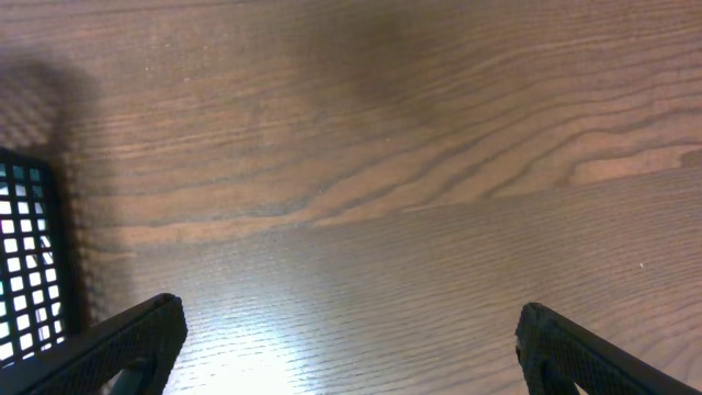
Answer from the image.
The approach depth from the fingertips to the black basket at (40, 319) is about 10.9 cm.
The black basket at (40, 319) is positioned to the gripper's left.
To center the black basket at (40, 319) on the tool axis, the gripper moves 20.9 cm to the left and 10.4 cm down.
